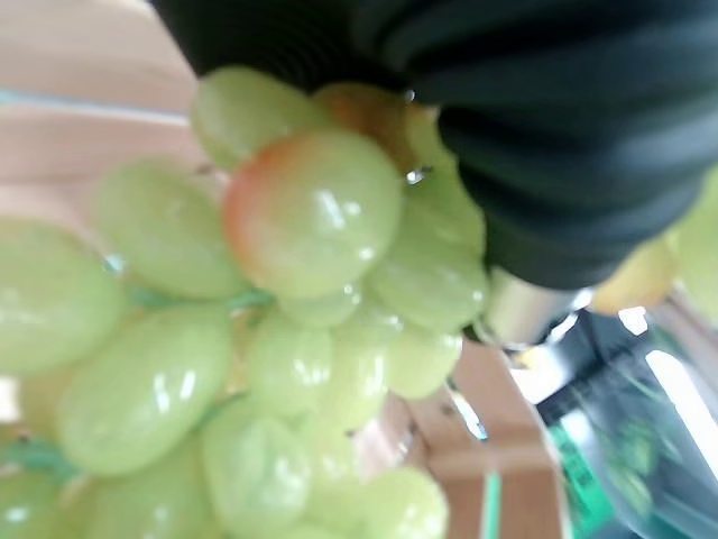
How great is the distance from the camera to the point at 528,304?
0.269ft

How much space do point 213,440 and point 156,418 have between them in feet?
0.057

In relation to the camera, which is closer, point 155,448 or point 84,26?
point 155,448

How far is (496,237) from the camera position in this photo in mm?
71

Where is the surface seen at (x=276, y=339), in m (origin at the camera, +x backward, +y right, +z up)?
(-0.091, -0.023, -0.013)

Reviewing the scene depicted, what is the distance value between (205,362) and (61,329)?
0.027m

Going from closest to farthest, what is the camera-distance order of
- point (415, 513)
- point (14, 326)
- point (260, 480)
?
point (14, 326) → point (260, 480) → point (415, 513)

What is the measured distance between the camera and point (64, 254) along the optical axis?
6.9 centimetres

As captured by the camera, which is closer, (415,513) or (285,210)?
(285,210)

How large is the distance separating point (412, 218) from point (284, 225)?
0.033 m

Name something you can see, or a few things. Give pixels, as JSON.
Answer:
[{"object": "grapes", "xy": [259, 336]}]

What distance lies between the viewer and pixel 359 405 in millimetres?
102

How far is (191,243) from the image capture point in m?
0.074

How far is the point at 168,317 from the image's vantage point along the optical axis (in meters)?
0.081

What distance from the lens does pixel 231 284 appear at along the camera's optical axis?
8.0 cm

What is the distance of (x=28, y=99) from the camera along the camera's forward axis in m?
0.160

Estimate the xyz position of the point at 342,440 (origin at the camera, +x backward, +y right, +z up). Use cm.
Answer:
(-10.7, -0.7, -4.6)

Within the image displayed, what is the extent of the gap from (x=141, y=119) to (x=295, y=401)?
212 millimetres
